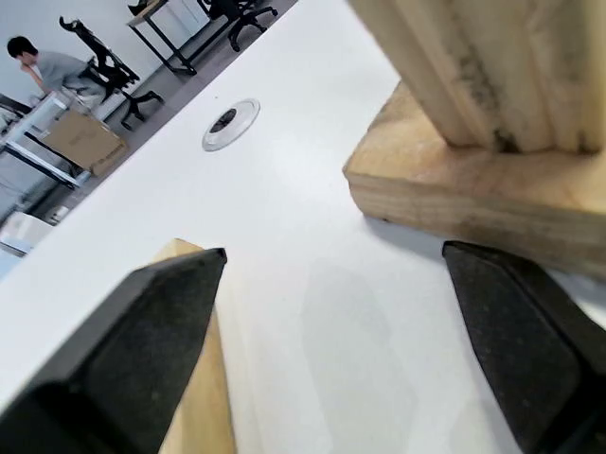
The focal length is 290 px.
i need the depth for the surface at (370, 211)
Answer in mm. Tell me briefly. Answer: 134 millimetres.
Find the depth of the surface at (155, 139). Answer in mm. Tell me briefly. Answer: Around 369 millimetres.
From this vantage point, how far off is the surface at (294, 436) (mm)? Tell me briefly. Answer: 102 millimetres, roughly.
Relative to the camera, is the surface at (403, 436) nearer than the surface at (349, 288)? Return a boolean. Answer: true
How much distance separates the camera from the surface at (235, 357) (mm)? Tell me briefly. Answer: 133 millimetres or so.
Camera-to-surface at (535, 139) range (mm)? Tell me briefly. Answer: Approximately 74 millimetres.
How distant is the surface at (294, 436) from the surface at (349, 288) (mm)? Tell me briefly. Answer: Somewhere around 58 millimetres.
